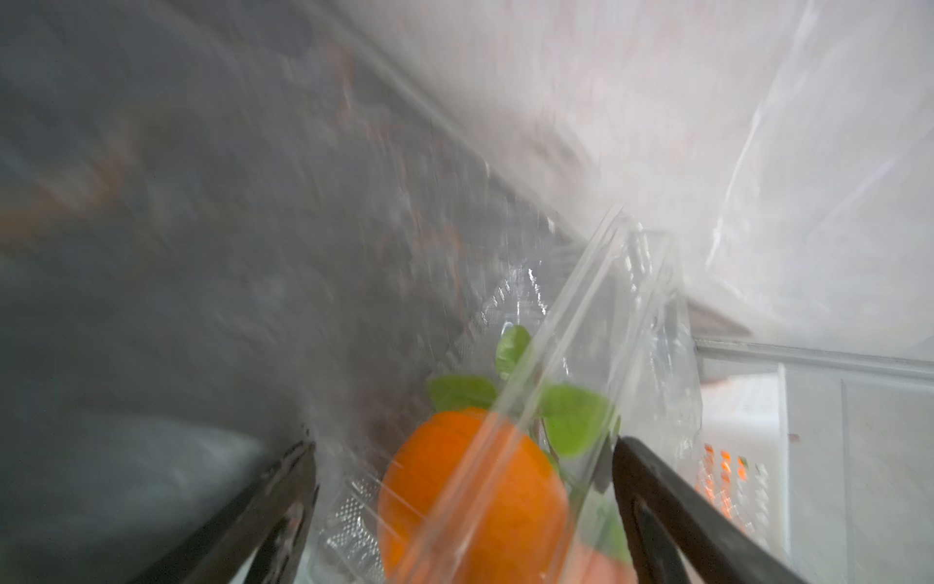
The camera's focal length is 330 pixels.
- Tell me whether the white basket near [744, 430] is left or right of the end effector. Answer in JSON.
- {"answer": "right"}
- If I'm looking through this camera, how far away is the white basket near [744, 430], in cm? Roughly is fine. Answer in JSON.
- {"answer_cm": 32}
